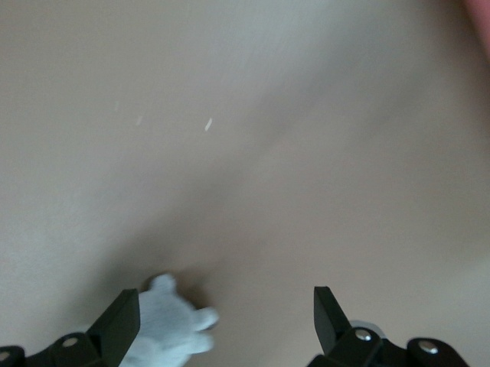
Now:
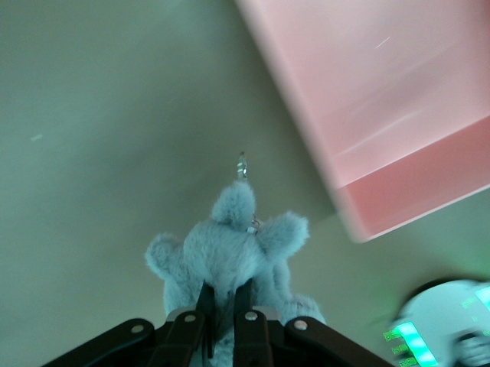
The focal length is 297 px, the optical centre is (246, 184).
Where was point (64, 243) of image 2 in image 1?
[224, 273]
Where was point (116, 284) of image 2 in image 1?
[279, 328]
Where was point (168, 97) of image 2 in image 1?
[366, 60]
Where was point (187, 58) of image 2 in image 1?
[388, 13]
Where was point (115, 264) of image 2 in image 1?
[282, 297]
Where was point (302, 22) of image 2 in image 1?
out of view
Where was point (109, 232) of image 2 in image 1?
[280, 248]
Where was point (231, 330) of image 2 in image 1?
moved
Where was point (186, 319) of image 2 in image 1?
on the gripper
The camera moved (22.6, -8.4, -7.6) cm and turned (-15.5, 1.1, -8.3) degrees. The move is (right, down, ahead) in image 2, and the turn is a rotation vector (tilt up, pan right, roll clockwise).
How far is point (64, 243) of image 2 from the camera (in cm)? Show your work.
Match in image 1: (224, 273)
Lens distortion: small
With the camera's turn undone = (224, 273) rotated by (15.5, -1.1, 8.3) degrees = (213, 186)
Disparity in x = 213 - 64 = 149 px
Pixels from centre = 213 - 246 = -33 px
Depth = (focal length · move right - pixels from centre · move ahead) / disparity = (297 · 22.6 - (-33) · (-7.6)) / 149 = (6712.2 - 250.8) / 149 = 6461.4 / 149 = 43.4 cm
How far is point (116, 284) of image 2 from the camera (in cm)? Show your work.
Match in image 1: (279, 328)
Lens distortion: small
With the camera's turn undone = (279, 328) rotated by (15.5, -1.1, 8.3) degrees = (257, 241)
Disparity in x = 257 - 116 = 141 px
Pixels from centre = 257 - 246 = 11 px
Depth = (focal length · move right - pixels from centre · move ahead) / disparity = (297 · 22.6 - 11 · (-7.6)) / 141 = (6712.2 - (-83.6)) / 141 = 6795.8 / 141 = 48.2 cm
